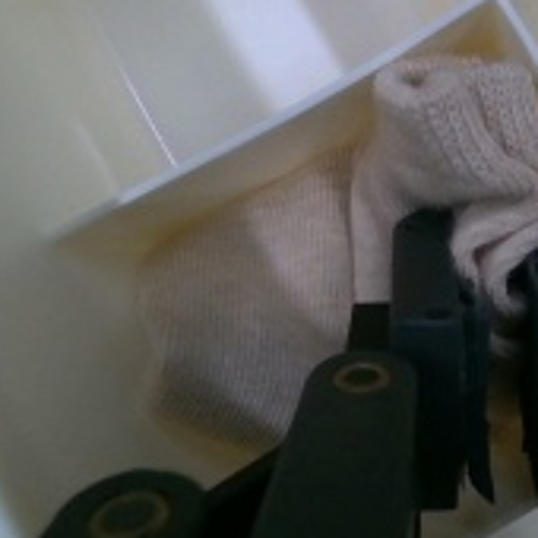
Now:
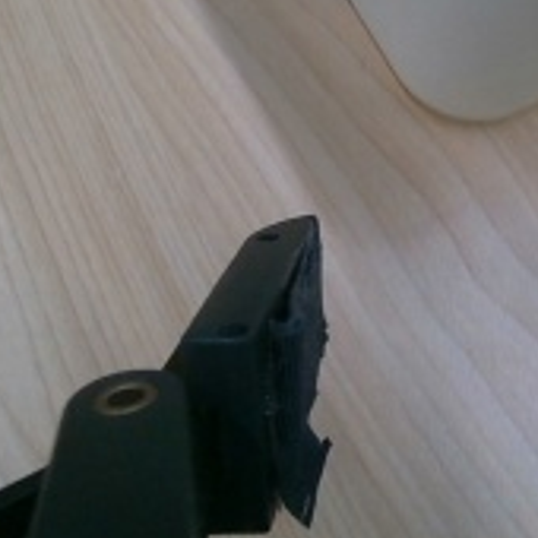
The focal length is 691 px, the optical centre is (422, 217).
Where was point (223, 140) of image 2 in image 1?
out of view
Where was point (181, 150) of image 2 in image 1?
out of view
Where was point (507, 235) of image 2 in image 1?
out of view
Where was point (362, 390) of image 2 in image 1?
out of view
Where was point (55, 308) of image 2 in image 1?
out of view
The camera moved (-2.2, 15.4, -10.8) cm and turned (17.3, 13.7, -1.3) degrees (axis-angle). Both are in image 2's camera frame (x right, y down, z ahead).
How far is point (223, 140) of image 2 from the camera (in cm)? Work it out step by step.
Match in image 1: out of view, so can't triangulate
Estimated depth ≈ 18.4 cm
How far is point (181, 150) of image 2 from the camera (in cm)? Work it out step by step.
Match in image 1: out of view, so can't triangulate
Estimated depth ≈ 18.0 cm
